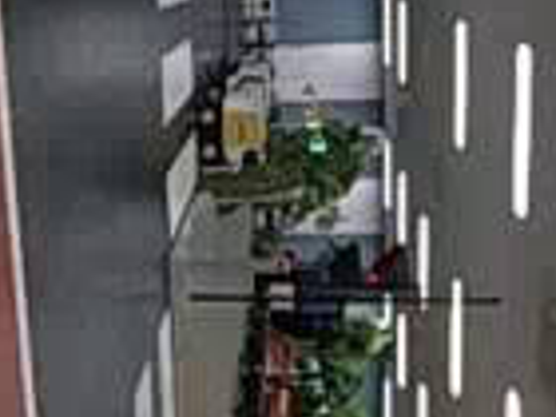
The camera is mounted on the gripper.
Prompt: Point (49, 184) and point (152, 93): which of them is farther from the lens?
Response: point (152, 93)

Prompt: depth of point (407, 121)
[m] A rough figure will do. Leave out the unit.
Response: 10.2

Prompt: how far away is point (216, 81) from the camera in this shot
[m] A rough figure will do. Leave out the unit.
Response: 10.3

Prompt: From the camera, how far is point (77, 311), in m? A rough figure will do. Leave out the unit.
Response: 4.2

